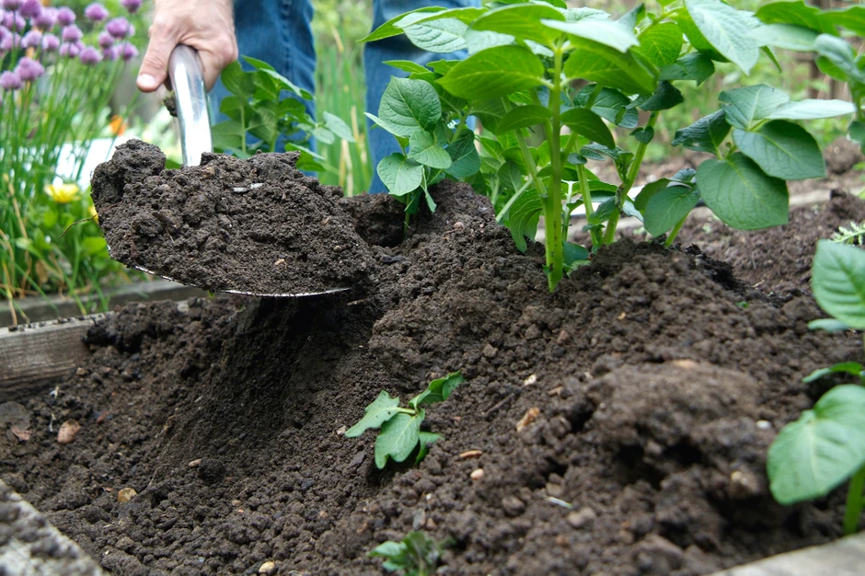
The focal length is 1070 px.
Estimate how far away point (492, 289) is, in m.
0.807
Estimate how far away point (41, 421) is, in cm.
100.3
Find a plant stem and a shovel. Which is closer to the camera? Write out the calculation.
Plant stem: pixel (628, 184), depth ≈ 78.8 cm
Shovel: pixel (199, 140), depth ≈ 96.8 cm
Comparison: 78.8 < 96.8
Answer: plant stem
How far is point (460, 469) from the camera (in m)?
0.713
